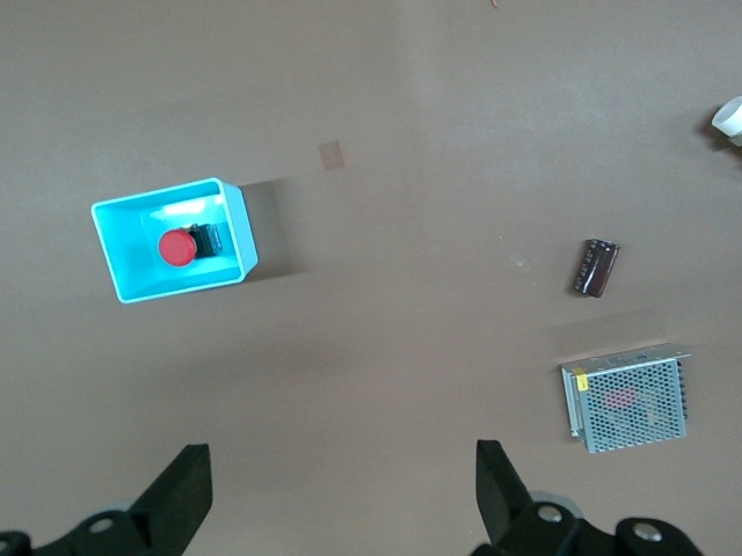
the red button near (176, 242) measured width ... 3.8 centimeters
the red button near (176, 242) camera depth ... 45.3 centimeters
